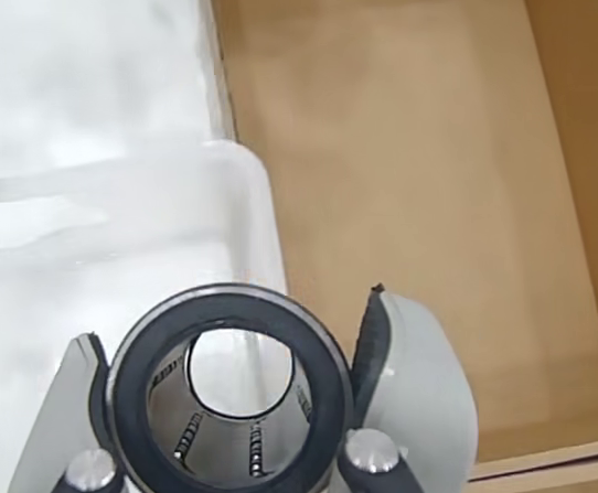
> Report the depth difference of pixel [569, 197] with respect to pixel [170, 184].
9.5 centimeters.
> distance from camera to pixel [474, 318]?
31.5 centimeters.
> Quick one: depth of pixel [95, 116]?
32.3 centimeters.
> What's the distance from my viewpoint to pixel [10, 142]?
31.4 centimeters.
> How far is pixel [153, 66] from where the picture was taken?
33.5 centimeters.
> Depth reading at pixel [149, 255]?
30.5 centimeters.
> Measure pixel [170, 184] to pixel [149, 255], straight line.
7.5 centimeters.
